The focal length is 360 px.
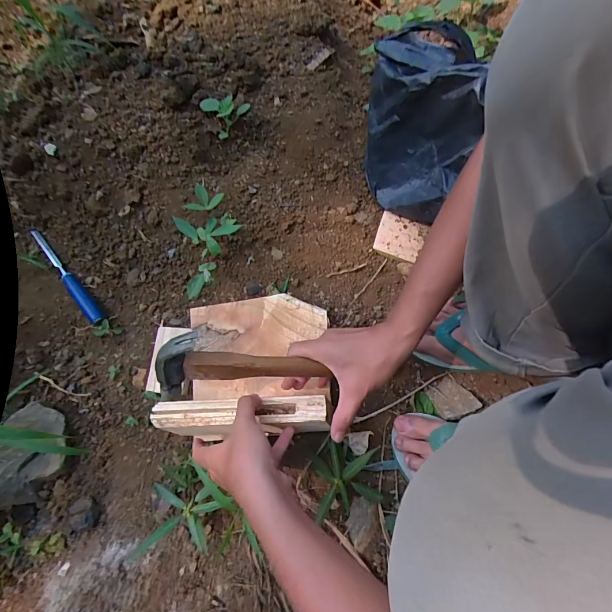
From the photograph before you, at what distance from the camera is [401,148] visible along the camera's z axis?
1.757 ft

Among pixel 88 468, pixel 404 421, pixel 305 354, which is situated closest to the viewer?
pixel 305 354

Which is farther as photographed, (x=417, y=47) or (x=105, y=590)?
(x=417, y=47)

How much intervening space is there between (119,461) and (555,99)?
0.626m

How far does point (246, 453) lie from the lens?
340 mm

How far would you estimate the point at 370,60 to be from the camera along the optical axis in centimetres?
73.9

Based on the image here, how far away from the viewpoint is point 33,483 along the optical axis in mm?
498

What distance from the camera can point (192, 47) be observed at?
647 mm

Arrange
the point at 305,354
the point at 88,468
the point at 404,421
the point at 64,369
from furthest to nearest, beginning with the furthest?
the point at 64,369 → the point at 88,468 → the point at 404,421 → the point at 305,354

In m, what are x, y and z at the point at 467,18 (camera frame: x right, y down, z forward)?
(0.321, -0.574, 0.716)

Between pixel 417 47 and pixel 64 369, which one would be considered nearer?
pixel 417 47

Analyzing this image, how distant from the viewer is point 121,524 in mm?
495

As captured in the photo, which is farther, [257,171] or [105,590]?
[257,171]

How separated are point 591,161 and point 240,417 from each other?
1.126 ft

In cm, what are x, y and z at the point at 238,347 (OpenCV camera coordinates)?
(-10.0, 6.1, 52.9)

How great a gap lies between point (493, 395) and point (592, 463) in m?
0.492

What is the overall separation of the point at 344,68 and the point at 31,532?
3.000 feet

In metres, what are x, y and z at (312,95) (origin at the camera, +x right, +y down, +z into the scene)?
(0.011, -0.365, 0.624)

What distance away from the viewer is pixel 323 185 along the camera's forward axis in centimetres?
59.3

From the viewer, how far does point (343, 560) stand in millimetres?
282

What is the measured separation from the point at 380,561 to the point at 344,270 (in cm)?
38.6

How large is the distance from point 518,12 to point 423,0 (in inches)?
35.33

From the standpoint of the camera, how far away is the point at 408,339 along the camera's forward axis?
0.379 meters
